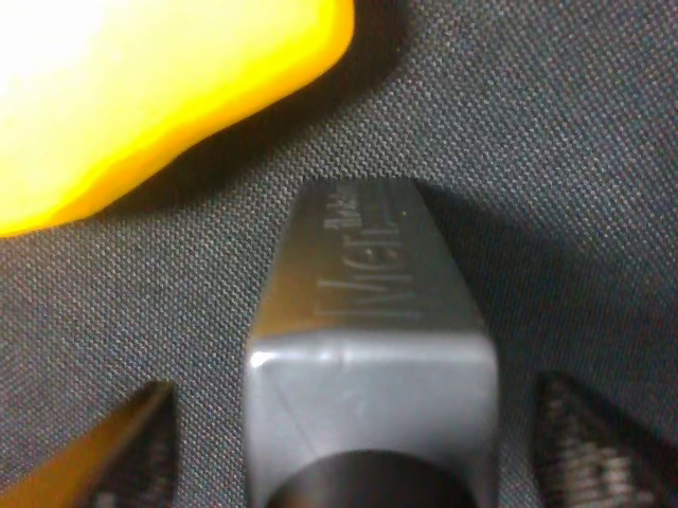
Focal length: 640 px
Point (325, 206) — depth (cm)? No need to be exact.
15
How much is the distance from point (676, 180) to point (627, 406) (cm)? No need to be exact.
7
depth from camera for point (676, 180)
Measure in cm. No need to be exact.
18
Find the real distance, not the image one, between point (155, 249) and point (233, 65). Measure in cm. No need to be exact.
8
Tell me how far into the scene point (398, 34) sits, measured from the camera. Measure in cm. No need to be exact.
17
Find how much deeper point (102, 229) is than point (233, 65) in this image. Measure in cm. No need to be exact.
6
